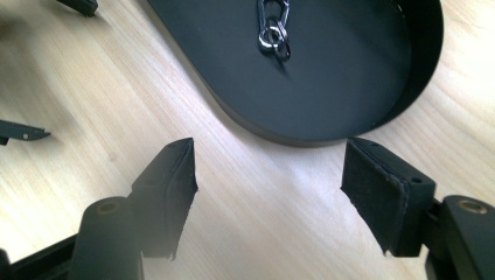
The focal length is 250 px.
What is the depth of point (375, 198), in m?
0.080
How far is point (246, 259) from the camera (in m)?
0.157
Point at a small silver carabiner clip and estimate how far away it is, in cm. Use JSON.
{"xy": [272, 37], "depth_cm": 18.1}
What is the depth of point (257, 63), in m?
0.179
